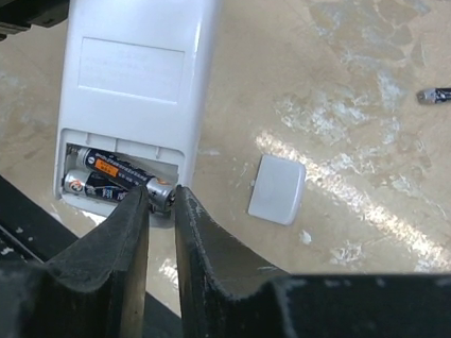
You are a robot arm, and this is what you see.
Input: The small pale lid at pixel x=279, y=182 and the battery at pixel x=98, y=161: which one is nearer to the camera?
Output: The battery, I think.
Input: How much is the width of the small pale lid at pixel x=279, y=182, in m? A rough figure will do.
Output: Around 0.04 m, I'd say.
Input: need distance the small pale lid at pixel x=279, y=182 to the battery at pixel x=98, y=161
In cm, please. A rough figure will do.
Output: It comes to 20 cm.
